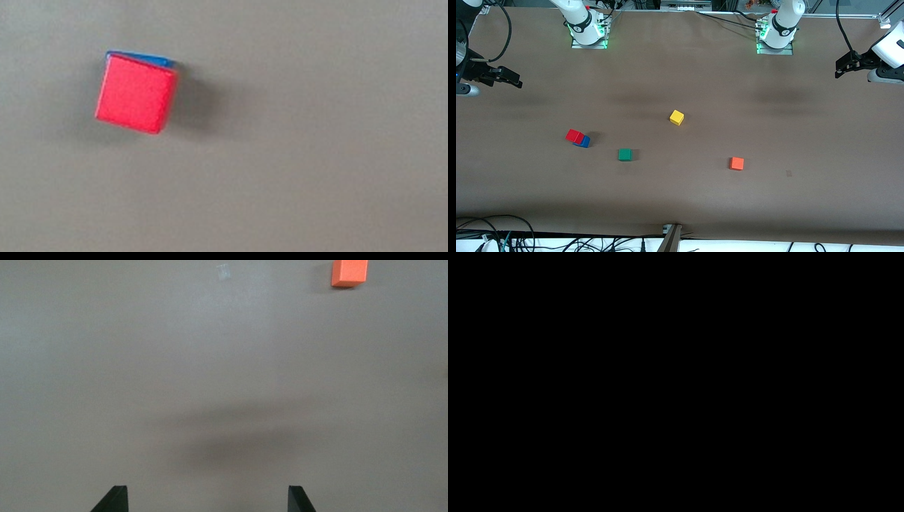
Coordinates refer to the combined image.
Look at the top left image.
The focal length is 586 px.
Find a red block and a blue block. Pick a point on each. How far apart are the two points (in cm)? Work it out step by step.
Red block: pixel (135, 91), depth ≈ 46.2 cm
Blue block: pixel (165, 64), depth ≈ 49.8 cm
Gap in the image plane ≈ 3.6 cm
Depth gap = 49.8 - 46.2 = 3.6 cm
Straight-line distance = √(gap in the image plane² + depth gap²) = √(3.6² + 3.6²) = 5.1 cm
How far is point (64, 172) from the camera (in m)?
0.548
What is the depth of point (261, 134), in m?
0.538
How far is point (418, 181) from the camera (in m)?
0.546
